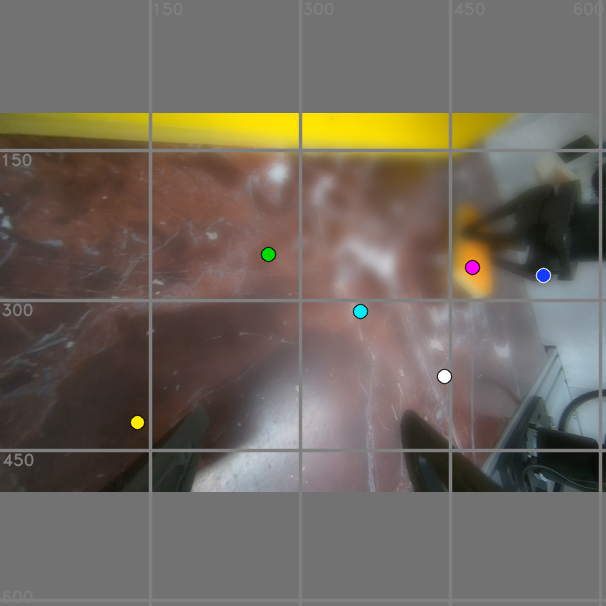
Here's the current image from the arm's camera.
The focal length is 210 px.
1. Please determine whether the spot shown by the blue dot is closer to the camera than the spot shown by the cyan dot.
No.
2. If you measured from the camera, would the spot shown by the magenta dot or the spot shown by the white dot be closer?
The spot shown by the white dot.
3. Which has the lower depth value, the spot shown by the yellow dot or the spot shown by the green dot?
The spot shown by the yellow dot.
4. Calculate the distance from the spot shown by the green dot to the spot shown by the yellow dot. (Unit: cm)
11.8 centimetres.
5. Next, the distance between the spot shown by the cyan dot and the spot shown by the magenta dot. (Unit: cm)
21.3 centimetres.
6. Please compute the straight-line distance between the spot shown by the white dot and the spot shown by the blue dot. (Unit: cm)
18.3 centimetres.
